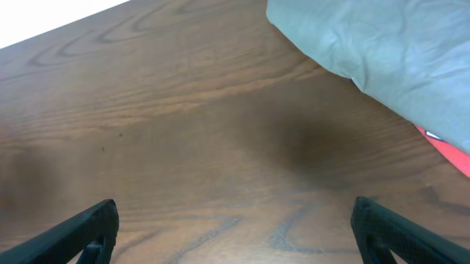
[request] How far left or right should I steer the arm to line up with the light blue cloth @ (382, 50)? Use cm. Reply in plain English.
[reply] The left/right gap between the gripper fingers and the light blue cloth @ (382, 50) measures 18.7 centimeters right.
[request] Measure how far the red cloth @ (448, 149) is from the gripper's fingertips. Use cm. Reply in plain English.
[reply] The distance from the fingertips to the red cloth @ (448, 149) is 28.9 centimeters.
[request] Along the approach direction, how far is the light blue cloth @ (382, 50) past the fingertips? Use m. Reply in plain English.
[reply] The gripper's remaining advance to be level with the light blue cloth @ (382, 50) is 0.243 meters.
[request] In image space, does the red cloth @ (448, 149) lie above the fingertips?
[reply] Yes.
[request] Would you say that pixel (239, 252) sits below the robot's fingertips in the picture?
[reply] Yes.
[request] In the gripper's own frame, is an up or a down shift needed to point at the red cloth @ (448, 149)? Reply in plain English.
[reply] To aim directly at the red cloth @ (448, 149), the end effector must shift, in its own frame, down.
